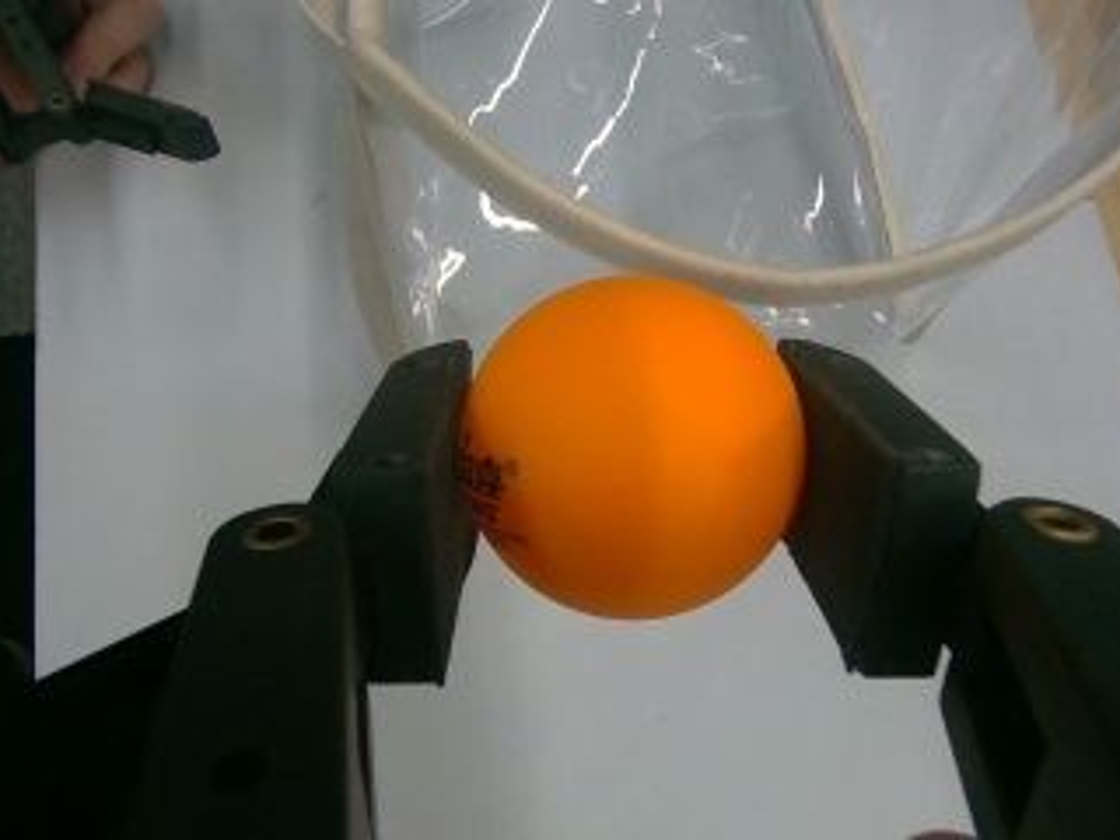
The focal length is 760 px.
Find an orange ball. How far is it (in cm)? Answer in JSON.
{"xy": [631, 442], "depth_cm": 8.5}
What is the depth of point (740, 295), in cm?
12.0
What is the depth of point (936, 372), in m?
0.340
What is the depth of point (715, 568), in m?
0.089
